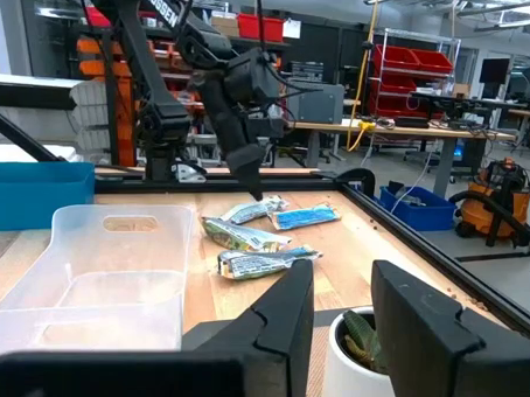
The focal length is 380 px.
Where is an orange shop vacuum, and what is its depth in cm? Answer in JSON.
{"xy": [493, 213], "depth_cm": 264.4}
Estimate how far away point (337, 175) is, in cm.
84.6
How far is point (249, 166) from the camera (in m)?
0.595
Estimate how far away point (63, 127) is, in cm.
354.0
